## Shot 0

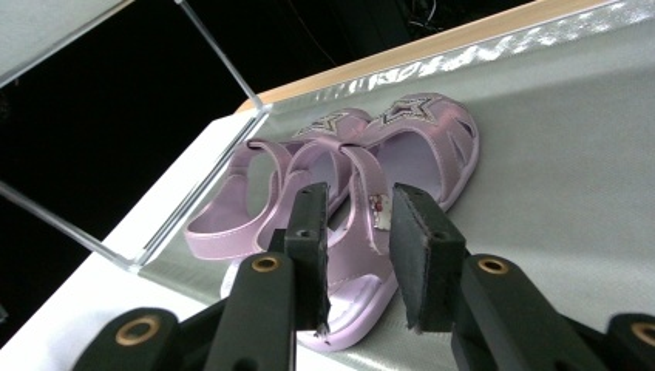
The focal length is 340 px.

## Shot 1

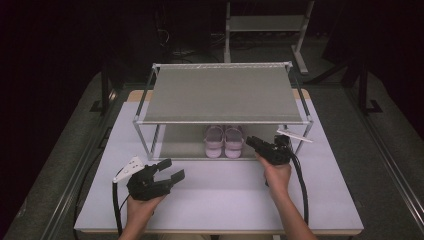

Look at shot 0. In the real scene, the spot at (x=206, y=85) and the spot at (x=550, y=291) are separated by 1252 mm, point to point.
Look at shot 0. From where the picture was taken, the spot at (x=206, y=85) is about 1199 mm away.
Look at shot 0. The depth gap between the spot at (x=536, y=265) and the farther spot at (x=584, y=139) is 27 mm.
